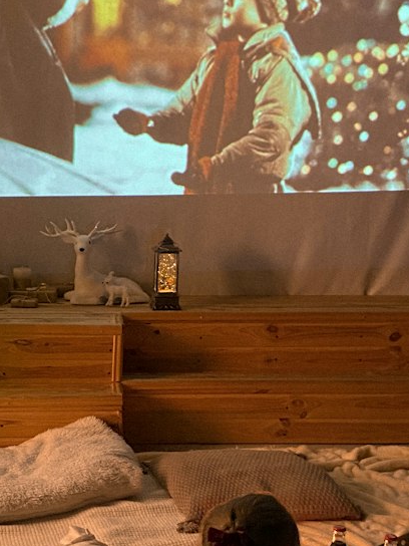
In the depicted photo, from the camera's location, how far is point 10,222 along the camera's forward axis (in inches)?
156

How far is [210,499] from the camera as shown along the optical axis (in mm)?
2931

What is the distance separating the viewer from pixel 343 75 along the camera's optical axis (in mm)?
4096

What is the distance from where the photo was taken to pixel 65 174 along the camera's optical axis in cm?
400

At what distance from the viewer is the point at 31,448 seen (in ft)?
10.5

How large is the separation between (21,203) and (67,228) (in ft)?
0.67

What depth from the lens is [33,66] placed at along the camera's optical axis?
12.9 feet

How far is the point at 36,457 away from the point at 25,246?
1097 millimetres

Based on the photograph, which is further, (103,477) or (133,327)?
(133,327)

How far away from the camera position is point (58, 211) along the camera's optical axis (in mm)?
3987

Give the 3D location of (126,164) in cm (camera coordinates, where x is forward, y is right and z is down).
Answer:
(402, -30, -42)

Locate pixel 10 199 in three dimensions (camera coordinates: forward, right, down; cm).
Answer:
(396, -75, -28)

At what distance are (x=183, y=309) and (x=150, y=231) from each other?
0.42m

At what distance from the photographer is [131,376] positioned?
146 inches

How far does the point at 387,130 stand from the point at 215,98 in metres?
0.69

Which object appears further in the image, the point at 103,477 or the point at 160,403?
the point at 160,403

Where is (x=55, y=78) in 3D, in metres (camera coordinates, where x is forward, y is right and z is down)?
(3.96, -0.57, -0.73)

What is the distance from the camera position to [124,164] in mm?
4023

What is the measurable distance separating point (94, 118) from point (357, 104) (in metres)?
1.01

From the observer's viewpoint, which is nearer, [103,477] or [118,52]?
[103,477]

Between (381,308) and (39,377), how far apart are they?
1.29 meters
